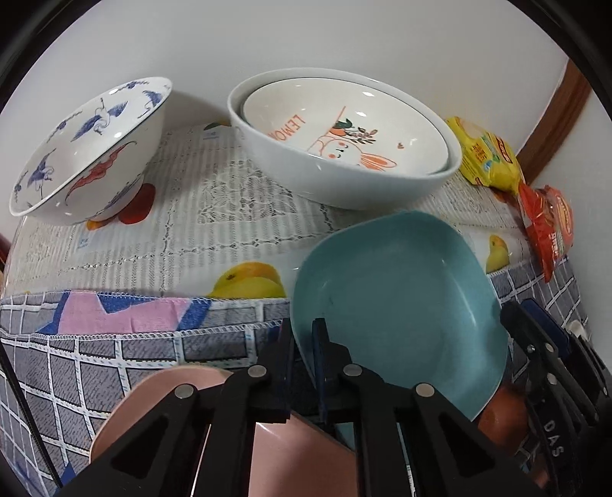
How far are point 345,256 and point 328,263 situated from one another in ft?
0.045

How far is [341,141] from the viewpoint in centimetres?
21.0

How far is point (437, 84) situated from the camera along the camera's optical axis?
0.723 feet

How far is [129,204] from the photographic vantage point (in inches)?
6.64

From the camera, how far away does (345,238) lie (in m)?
0.143

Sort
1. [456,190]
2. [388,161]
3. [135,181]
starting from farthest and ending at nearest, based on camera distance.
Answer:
[456,190]
[388,161]
[135,181]

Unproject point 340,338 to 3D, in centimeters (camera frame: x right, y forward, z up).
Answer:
(2.2, 13.3, -4.3)

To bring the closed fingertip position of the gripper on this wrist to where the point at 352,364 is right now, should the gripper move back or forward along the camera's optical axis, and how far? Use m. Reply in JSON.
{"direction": "back", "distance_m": 0.050}

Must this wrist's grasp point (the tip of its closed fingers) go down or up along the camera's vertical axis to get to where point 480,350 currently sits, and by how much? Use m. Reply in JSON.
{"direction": "down", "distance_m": 0.025}

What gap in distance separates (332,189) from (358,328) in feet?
0.277

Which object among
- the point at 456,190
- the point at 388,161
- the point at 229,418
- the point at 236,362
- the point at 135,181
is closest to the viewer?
the point at 229,418

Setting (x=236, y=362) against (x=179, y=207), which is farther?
(x=179, y=207)

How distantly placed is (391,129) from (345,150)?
0.219 ft

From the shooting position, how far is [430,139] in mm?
177

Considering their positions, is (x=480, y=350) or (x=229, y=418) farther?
(x=480, y=350)

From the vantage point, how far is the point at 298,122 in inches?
8.39

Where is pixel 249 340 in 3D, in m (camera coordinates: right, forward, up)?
(-0.030, 0.125, -0.042)

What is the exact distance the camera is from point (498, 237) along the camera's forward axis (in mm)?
191

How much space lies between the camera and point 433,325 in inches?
5.60

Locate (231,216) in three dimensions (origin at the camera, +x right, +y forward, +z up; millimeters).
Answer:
(-54, 170, 38)

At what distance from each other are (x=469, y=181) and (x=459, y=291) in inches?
7.71

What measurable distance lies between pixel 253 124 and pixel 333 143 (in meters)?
0.085

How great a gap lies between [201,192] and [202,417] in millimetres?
170

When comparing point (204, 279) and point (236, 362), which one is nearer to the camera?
point (236, 362)

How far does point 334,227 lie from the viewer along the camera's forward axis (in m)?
0.173

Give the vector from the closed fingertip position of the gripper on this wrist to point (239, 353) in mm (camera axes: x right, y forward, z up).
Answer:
(-35, -8, -14)

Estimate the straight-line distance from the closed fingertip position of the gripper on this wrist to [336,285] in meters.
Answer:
0.034
